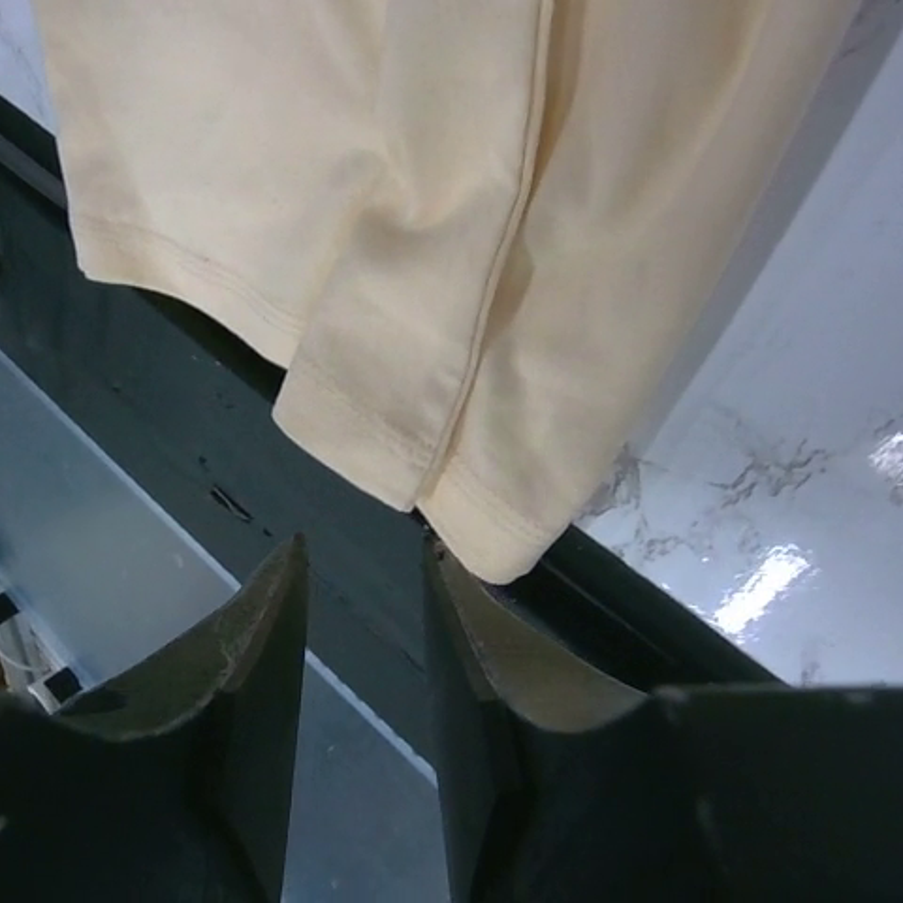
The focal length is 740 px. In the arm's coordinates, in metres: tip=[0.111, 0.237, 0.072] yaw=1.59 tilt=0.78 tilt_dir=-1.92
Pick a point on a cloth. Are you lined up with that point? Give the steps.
Cloth: at (465, 211)
Going straight down, the gripper lands at: (500, 453)
Error right in the image: about -0.019 m
Error up in the image: about 0.052 m
Image right, in the arm's axes = (cos(yaw), sin(yaw)) = (cos(1.59), sin(1.59)) = (-0.019, 1.000)
Image up, in the arm's axes = (-sin(yaw), cos(yaw)) = (-1.000, -0.019)
Move = error right * image right + error up * image up = -0.019 * (-0.019, 1.000) + 0.052 * (-1.000, -0.019) = (-0.052, -0.020) m
Goal = tip + move = (0.111, 0.237) + (-0.052, -0.020) = (0.059, 0.217) m
Distance to move = sqrt((-0.052)^2 + (-0.020)^2) = 0.056 m
Lined up (within 0.02 m)? 0.056 >= 0.02, so no
